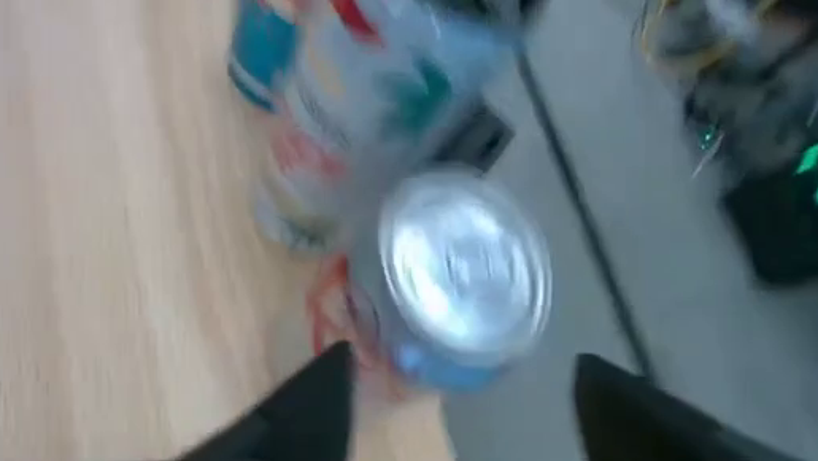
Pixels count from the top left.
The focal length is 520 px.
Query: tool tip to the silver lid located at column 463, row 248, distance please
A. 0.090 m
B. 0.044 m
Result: B
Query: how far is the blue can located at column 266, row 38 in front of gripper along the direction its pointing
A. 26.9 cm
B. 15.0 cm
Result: B
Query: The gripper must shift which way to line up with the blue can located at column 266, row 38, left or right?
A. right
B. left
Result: B
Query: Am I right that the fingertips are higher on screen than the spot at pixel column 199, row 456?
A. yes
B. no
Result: A
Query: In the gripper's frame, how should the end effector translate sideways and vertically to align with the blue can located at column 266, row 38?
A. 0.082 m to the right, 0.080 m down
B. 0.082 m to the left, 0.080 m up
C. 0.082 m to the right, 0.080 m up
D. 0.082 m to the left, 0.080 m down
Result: B
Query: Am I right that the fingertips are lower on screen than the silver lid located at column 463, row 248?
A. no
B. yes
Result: B
